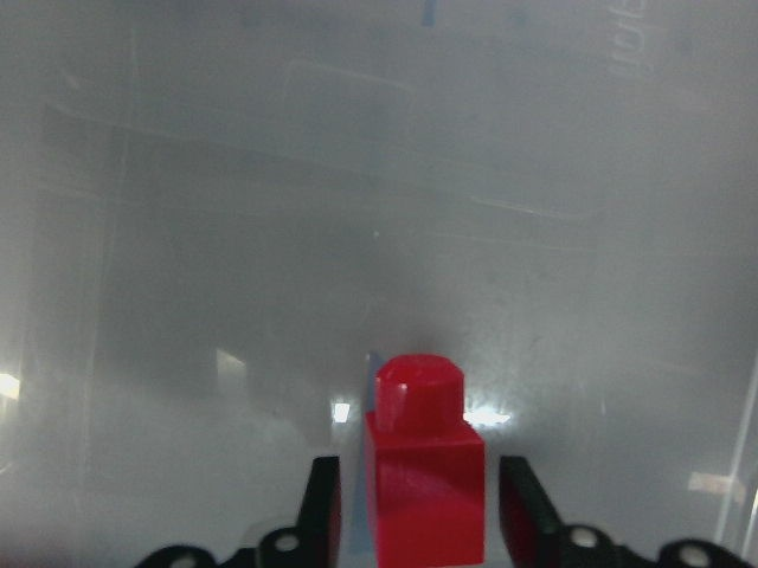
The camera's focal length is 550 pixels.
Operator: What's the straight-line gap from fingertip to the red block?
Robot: 0.5 in.
